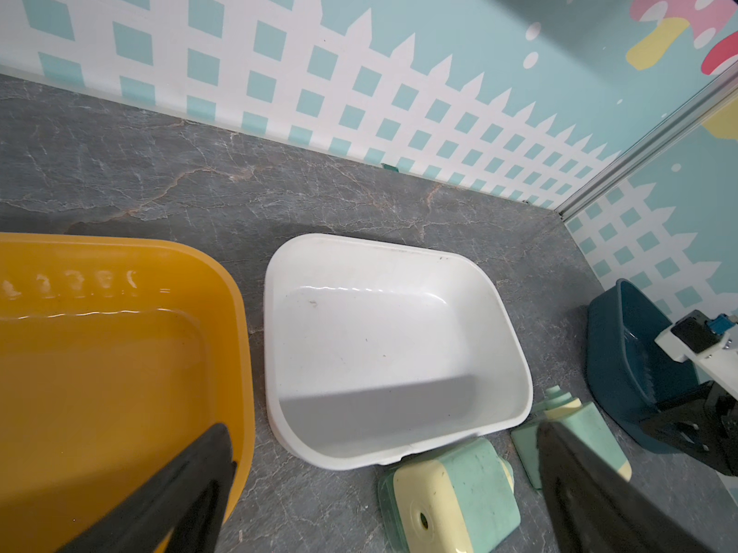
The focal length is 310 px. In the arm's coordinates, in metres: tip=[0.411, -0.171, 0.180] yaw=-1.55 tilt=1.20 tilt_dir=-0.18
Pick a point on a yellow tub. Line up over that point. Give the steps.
Yellow tub: at (92, 355)
Spot straight below the gripper: (269, 494)
Gap right in the image ≈ -0.130 m
Gap up in the image ≈ 0.065 m
Image right, in the arm's axes = (cos(yaw), sin(yaw)) = (cos(-1.55), sin(-1.55)) = (0.021, -1.000)
Image up, in the arm's axes = (-sin(yaw), cos(yaw)) = (1.000, 0.021)
Move = gap right × image right + gap up × image up = -0.130 × (0.021, -1.000) + 0.065 × (1.000, 0.021) = (0.062, 0.131) m
New position = tip + move = (0.411, -0.171) + (0.062, 0.131) = (0.473, -0.040) m
Distance to move = √(0.062² + 0.131²) = 0.145 m
Lined up already (within 0.02 m)? 0.145 ≥ 0.02, so no
